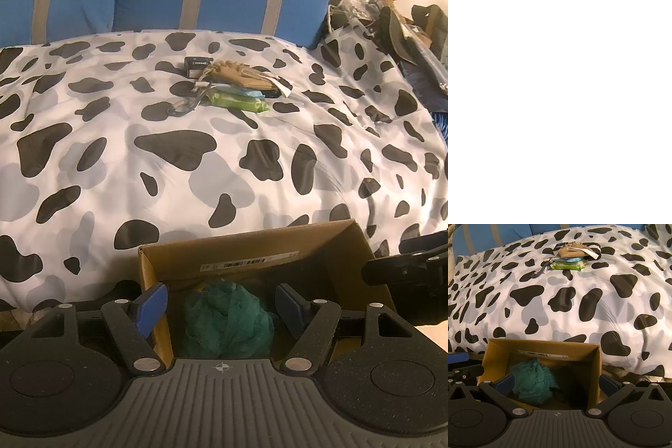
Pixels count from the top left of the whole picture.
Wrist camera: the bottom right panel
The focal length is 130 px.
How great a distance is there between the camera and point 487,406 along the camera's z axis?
52 mm

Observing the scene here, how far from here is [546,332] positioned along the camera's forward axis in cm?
30.3

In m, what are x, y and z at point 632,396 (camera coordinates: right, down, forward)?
(0.051, 0.041, 0.072)

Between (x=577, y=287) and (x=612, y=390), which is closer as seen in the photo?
(x=612, y=390)

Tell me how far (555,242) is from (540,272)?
26.4cm

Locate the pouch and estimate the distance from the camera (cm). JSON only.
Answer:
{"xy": [573, 251], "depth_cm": 31.2}

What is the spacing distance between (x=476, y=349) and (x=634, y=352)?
20.09 inches

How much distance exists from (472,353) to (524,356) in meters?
0.292

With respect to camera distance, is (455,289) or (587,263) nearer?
(587,263)

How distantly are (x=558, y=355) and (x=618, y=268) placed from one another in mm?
283

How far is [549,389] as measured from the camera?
12.17 inches

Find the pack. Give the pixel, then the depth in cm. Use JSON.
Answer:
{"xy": [568, 265], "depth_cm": 33.6}

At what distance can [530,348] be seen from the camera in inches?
11.22

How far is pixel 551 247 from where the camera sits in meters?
0.456

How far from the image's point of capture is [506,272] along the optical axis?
444mm

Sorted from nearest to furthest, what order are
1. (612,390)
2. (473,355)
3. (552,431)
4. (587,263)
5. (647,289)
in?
1. (552,431)
2. (612,390)
3. (647,289)
4. (587,263)
5. (473,355)

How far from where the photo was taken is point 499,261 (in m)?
0.498

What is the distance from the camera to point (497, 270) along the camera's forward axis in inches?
17.91

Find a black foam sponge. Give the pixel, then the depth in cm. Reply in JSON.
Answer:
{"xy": [571, 384], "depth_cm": 30.6}

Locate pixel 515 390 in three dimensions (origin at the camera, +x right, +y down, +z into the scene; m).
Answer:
(-0.114, 0.141, 0.300)
